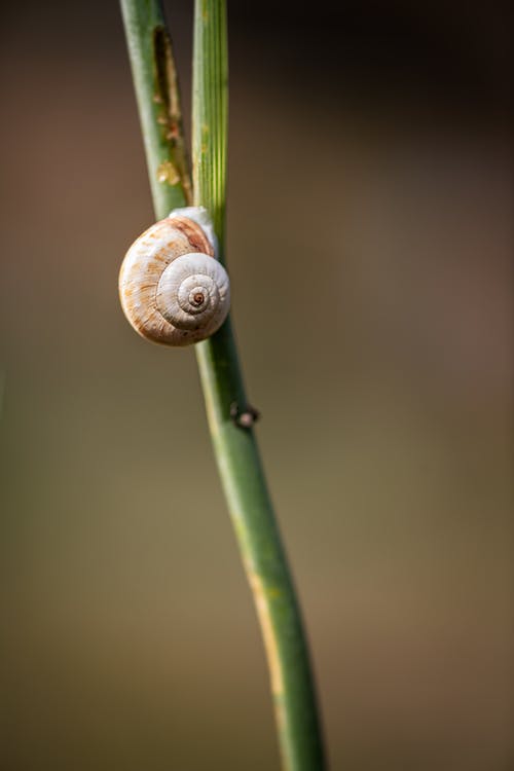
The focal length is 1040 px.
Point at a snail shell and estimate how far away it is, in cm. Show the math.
Pixel: (175, 281)
Opposite edges: (171, 344), (179, 209)
Size in the image = sqrt((179 - 171)^2 + (344 - 209)^2) = 135 px
Physical size: about 1.5 cm
Distance = focal length * physical size / size in the image = 1040 * 1.5 / 135 = 11.6 cm
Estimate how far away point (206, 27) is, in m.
0.101
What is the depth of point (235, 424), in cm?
11.0
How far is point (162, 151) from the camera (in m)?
0.106
